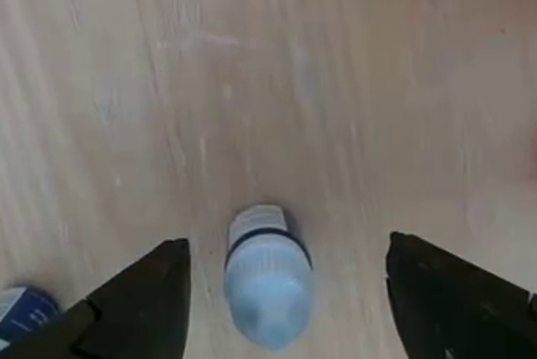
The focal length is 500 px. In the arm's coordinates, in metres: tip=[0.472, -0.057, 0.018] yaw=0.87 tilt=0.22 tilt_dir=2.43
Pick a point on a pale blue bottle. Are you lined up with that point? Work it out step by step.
Pale blue bottle: pixel (267, 275)
Going straight down, the gripper lands at: (285, 248)
Gap right in the image ≈ -0.004 m
Gap up in the image ≈ -0.002 m
Image right, in the arm's axes = (cos(yaw), sin(yaw)) = (cos(0.87), sin(0.87)) = (0.645, 0.764)
Image up, in the arm's axes = (-sin(yaw), cos(yaw)) = (-0.764, 0.645)
Move = gap right × image right + gap up × image up = -0.004 × (0.645, 0.764) + (-0.002) × (-0.764, 0.645) = (-0.001, -0.004) m
Target = tip + move = (0.472, -0.057) + (-0.001, -0.004) = (0.471, -0.061) m
Length of the move = √((-0.001)² + (-0.004)²) = 0.004 m
Lined up (within 0.02 m)? 0.004 < 0.02, so yes
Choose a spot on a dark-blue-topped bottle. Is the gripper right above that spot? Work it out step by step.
Dark-blue-topped bottle: pixel (5, 316)
Going straight down, the gripper lands at: (285, 248)
Gap right in the image ≈ -0.067 m
Gap up in the image ≈ -0.020 m
Image right, in the arm's axes = (cos(yaw), sin(yaw)) = (cos(0.87), sin(0.87)) = (0.645, 0.764)
Image up, in the arm's axes = (-sin(yaw), cos(yaw)) = (-0.764, 0.645)
Move = gap right × image right + gap up × image up = -0.067 × (0.645, 0.764) + (-0.020) × (-0.764, 0.645) = (-0.028, -0.064) m
Target = tip + move = (0.472, -0.057) + (-0.028, -0.064) = (0.444, -0.121) m
Length of the move = √((-0.028)² + (-0.064)²) = 0.070 m
Lined up (within 0.02 m)? 0.070 ≥ 0.02, so no
